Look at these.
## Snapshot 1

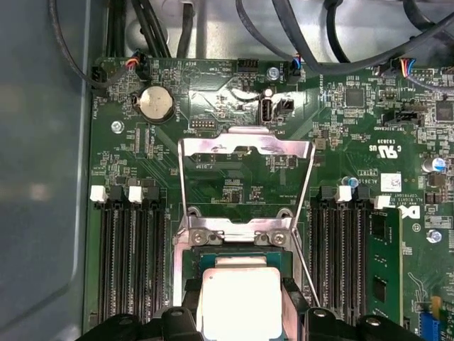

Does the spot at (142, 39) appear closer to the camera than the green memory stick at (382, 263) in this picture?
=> No
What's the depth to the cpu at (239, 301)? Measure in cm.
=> 15.1
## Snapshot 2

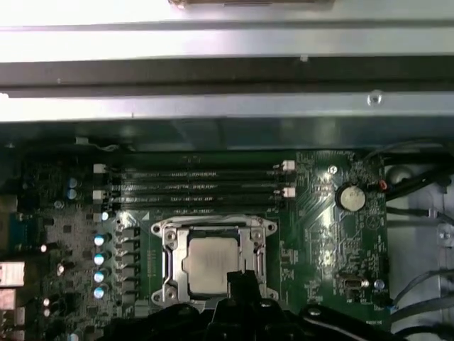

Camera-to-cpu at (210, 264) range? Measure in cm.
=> 22.2
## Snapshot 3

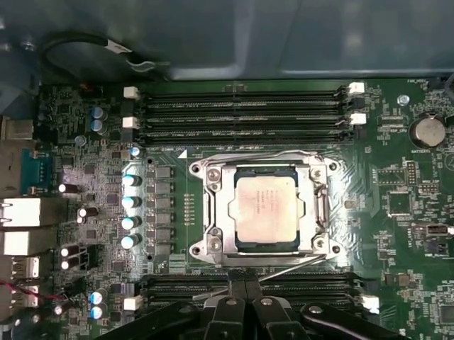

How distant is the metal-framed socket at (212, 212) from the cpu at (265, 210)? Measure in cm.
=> 3.5
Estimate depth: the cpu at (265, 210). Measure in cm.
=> 18.4
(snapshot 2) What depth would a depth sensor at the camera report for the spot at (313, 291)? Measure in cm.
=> 22.8
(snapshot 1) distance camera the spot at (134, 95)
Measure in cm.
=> 16.5
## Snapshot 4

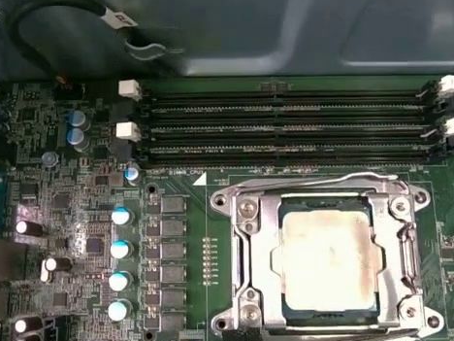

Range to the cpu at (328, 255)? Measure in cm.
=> 16.7
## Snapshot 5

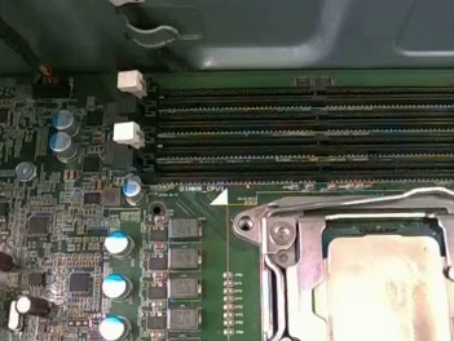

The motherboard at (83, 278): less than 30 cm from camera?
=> Yes
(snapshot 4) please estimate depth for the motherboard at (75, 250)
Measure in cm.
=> 17.4
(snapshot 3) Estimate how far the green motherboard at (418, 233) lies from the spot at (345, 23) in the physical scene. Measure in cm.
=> 14.5
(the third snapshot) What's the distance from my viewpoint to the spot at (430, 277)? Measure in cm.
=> 18.7
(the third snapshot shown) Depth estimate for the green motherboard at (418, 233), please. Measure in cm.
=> 18.9
